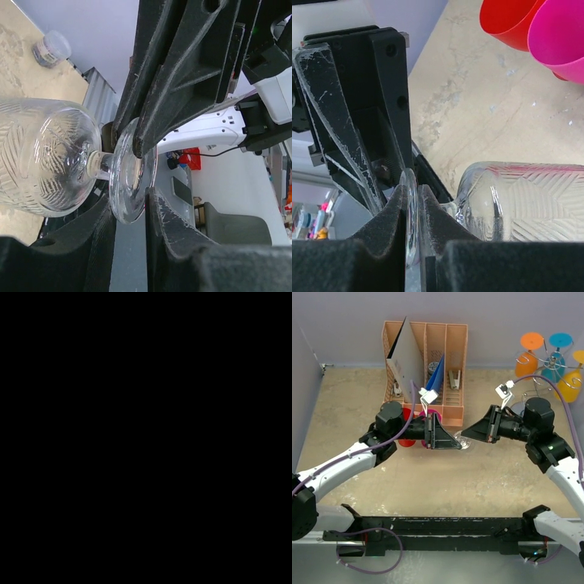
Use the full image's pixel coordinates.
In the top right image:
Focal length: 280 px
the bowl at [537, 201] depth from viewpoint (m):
0.143
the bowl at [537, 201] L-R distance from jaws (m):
right: 0.064
